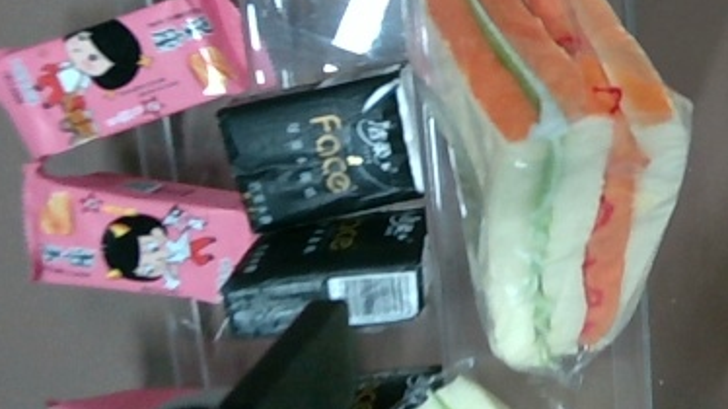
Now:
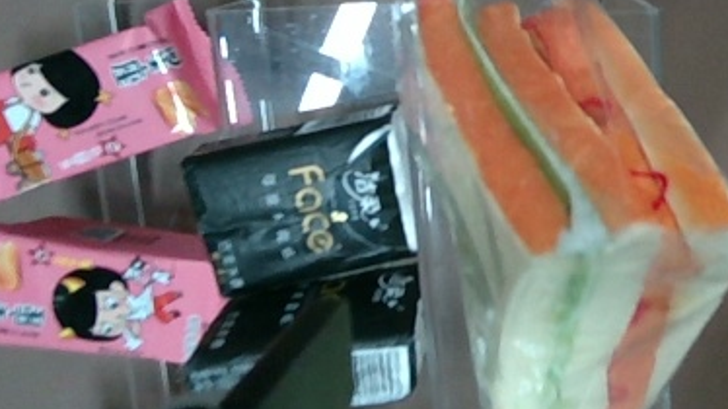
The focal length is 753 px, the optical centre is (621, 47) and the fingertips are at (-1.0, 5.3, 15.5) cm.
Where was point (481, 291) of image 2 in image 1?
[473, 193]
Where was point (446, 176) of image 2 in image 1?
[444, 97]
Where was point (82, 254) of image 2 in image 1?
[127, 203]
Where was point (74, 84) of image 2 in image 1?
[119, 50]
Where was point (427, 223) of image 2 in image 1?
[432, 166]
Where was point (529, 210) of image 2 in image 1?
[507, 112]
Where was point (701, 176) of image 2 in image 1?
[648, 86]
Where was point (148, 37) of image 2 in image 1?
[183, 8]
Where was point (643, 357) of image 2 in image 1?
[614, 260]
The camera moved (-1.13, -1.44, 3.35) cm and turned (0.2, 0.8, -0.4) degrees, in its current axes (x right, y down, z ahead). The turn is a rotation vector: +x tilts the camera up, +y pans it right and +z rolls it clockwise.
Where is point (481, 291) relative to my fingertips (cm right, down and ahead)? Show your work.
In image 1: (473, 193)
Lens distortion: small
With the camera's turn undone = (473, 193) rotated by (-0.2, -0.8, 0.4) degrees = (461, 195)
Disparity in y = 195 - 291 = -96 px
Pixels from centre = 195 - 47 = 148 px
Depth = (focal length * move down - pixels from centre * move ahead) / disparity = (753 * (-1.44) - 148 * 3.35) / (-96) = (-1084.32 - 495.8) / (-96) = -1580.12 / (-96) = 16.5 cm
Right of the camera = (x - centre x) * depth / focal length = (481 - 621) * 16.5 / 753 = -3.1 cm
Down from the camera = (y - centre y) * depth / focal length = (291 - 47) * 16.5 / 753 = 5.3 cm
Offset = (right, down, depth) - fingertips = (-3.1, 5.3, 16.5) - (-1.0, 5.3, 15.5) = (-2.1, 0.0, 1.0) cm
Between the fingers? maybe
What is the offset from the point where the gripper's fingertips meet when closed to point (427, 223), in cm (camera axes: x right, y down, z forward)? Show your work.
In image 1: (432, 166)
Lens distortion: small
With the camera's turn undone = (432, 166) rotated by (-0.2, -0.8, 0.4) degrees = (420, 168)
Disparity in y = 168 - 223 = -55 px
Pixels from centre = 168 - 47 = 121 px
Depth = (focal length * move down - pixels from centre * move ahead) / disparity = (753 * (-1.44) - 121 * 3.35) / (-55) = (-1084.32 - 405.35) / (-55) = -1489.67 / (-55) = 27.1 cm
Right of the camera = (x - centre x) * depth / focal length = (427 - 621) * 27.1 / 753 = -7.0 cm
Down from the camera = (y - centre y) * depth / focal length = (223 - 47) * 27.1 / 753 = 6.3 cm
Offset = (right, down, depth) - fingertips = (-7.0, 6.3, 27.1) - (-1.0, 5.3, 15.5) = (-6.0, 1.0, 11.6) cm
Between the fingers? no
